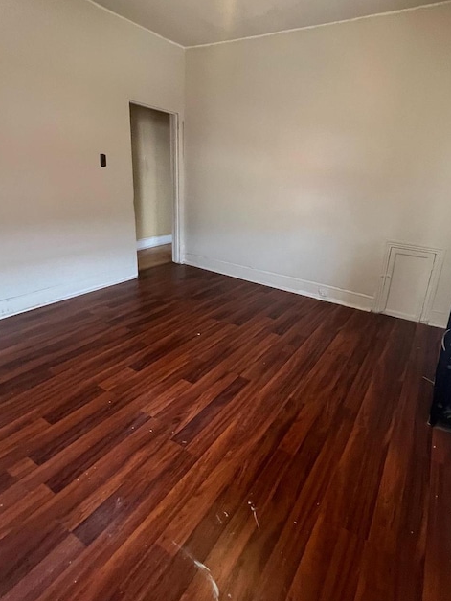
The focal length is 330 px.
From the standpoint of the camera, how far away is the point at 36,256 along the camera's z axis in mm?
3168

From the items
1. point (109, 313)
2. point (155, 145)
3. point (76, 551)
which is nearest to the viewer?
point (76, 551)

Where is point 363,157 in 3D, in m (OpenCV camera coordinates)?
(1.34, -1.39, 3.02)

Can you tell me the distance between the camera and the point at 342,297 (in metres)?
3.50

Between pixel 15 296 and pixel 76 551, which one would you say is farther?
pixel 15 296

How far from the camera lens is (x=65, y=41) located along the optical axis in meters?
2.85

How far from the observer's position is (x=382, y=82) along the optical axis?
2.76 meters

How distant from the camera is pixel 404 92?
268 centimetres

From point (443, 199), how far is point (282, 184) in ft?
5.24

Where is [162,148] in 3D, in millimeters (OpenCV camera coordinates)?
(-998, -2461, 5246)

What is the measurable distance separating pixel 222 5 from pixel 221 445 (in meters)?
3.46

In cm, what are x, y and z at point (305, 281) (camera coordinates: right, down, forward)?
(93, -23, 372)

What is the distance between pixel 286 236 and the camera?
3.73m

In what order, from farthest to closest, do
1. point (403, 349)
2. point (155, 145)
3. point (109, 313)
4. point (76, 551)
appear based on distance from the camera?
point (155, 145) → point (109, 313) → point (403, 349) → point (76, 551)

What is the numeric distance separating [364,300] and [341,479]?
216cm

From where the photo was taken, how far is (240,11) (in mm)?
2791

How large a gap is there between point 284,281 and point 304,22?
2585 millimetres

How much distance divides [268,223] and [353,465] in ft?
9.11

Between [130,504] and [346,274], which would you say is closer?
[130,504]

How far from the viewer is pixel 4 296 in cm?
303

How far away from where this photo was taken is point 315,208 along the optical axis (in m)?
3.43

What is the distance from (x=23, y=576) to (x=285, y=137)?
12.3 feet

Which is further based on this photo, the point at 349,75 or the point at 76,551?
the point at 349,75
